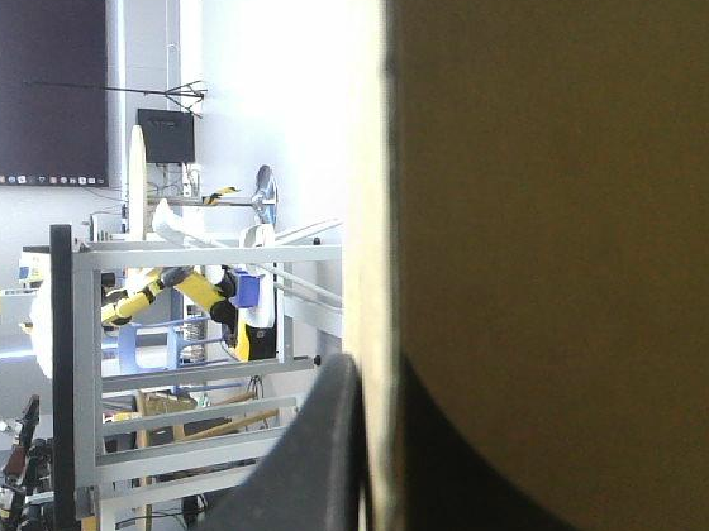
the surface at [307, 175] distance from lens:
2.6 meters
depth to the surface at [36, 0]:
3.9 meters
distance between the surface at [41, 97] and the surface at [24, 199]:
0.6 meters
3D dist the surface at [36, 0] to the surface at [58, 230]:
3.3 meters
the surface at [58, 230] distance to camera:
1.3 meters
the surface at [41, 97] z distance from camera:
3.9 meters
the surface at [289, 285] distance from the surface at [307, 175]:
0.5 meters
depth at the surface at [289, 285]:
2.4 meters
